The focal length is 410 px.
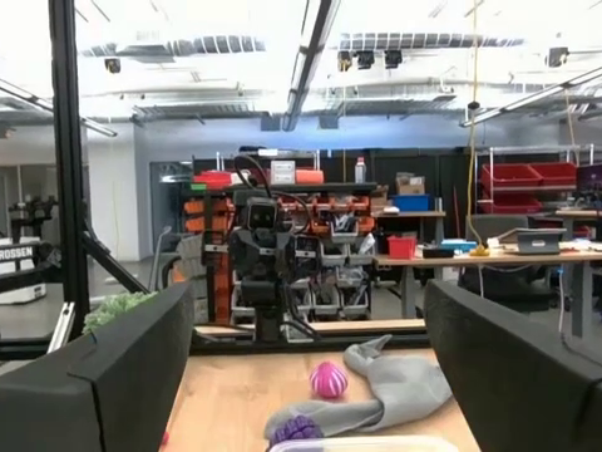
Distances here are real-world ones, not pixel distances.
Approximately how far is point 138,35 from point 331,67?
6.698 feet

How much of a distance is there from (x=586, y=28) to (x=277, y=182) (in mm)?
3802

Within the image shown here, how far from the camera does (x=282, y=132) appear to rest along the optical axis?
17.307 feet

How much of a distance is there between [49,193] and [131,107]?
4.723 ft

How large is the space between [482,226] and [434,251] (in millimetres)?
697

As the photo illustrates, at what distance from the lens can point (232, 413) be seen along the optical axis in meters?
0.54

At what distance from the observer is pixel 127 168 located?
5117mm

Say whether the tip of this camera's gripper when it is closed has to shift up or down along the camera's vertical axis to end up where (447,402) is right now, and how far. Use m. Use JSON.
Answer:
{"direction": "down", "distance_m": 0.225}

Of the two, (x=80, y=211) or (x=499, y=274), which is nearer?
(x=80, y=211)

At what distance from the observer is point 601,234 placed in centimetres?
369.0

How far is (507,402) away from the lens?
0.252 feet

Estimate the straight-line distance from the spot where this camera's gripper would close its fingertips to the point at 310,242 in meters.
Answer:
0.55

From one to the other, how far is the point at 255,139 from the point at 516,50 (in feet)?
9.99

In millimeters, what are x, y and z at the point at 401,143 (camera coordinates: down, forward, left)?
(-1017, 5142, -1236)

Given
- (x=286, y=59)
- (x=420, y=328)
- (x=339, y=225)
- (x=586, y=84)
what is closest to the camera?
(x=420, y=328)

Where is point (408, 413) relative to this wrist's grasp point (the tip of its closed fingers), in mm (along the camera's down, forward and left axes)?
(212, 400, -130)

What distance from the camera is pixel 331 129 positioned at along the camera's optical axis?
5.24 meters

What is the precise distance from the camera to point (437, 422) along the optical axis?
52.3 cm

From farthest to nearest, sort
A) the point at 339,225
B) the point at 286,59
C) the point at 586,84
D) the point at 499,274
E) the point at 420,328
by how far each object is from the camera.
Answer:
the point at 586,84 → the point at 286,59 → the point at 499,274 → the point at 339,225 → the point at 420,328

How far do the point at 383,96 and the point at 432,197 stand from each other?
1.35m

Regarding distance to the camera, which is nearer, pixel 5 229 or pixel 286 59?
pixel 286 59

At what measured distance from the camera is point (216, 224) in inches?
107.04

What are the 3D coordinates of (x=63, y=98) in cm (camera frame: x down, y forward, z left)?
(-23.1, 69.9, 43.0)

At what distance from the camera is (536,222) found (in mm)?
4021

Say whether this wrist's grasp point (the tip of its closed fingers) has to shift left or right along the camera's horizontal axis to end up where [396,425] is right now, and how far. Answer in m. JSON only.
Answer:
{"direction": "right", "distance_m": 0.117}

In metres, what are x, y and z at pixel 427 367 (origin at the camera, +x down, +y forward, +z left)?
(0.201, 0.592, -0.178)

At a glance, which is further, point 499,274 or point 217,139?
point 217,139
